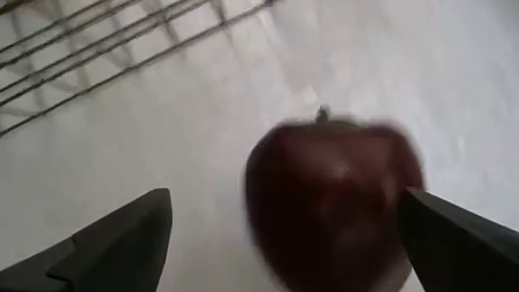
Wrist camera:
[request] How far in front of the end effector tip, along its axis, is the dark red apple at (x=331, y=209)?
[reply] Estimated 1.5 centimetres.
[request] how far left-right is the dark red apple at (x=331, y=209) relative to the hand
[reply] Maybe 1.6 centimetres right.
